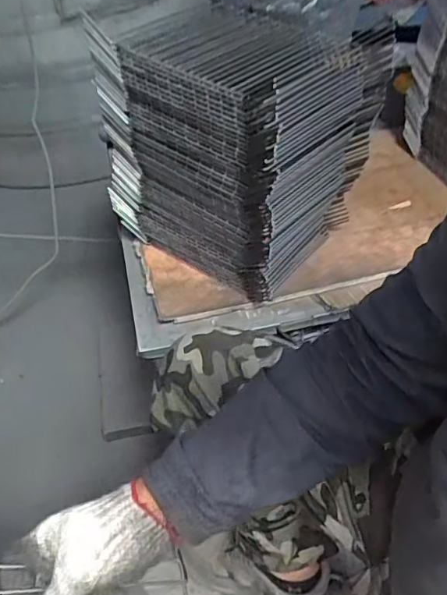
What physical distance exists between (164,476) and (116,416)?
2.297 feet

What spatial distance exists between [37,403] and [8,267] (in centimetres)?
46.3

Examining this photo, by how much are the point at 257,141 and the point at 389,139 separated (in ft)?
2.089

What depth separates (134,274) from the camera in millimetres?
822

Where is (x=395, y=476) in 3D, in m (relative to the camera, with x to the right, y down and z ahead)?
(0.178, 0.185, 0.538)

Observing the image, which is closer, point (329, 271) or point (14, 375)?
point (329, 271)

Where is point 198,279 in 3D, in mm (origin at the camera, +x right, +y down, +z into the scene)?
(-38, -27, 798)

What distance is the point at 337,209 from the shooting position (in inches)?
33.51

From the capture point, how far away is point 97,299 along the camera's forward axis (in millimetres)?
1310

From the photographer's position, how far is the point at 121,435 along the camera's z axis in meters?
1.114

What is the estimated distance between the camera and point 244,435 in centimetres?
45.2

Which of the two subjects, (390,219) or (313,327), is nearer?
(313,327)

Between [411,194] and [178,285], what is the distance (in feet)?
1.496

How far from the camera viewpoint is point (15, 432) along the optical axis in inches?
50.20

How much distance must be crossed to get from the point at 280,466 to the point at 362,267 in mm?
439

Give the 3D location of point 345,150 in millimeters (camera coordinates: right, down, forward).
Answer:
(166, -201, 722)

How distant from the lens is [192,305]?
75.4 centimetres

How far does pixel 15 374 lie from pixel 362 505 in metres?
0.958

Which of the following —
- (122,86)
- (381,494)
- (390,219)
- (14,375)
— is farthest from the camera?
(14,375)

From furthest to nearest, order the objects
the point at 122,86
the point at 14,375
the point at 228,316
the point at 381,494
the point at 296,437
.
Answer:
the point at 14,375 > the point at 228,316 > the point at 122,86 > the point at 381,494 > the point at 296,437

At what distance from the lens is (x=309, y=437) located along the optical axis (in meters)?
0.452

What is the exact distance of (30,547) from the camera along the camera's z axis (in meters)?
0.446

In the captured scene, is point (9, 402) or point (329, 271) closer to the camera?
point (329, 271)
